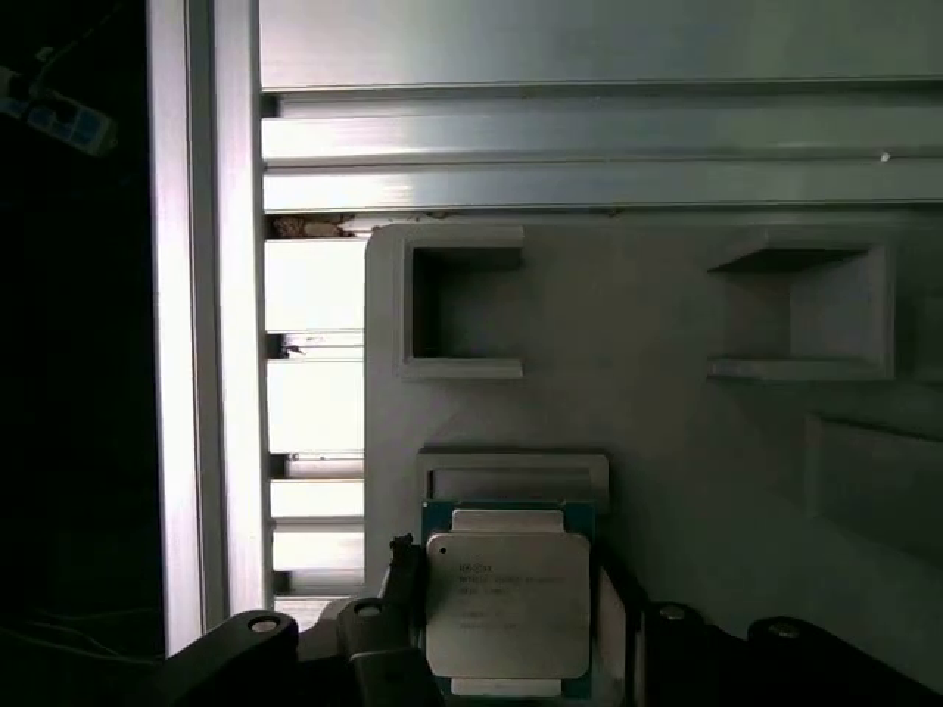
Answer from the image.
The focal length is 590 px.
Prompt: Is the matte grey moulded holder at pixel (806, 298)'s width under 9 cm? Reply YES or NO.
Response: YES

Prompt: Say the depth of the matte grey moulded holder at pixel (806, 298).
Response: Its depth is about 6.6 in.

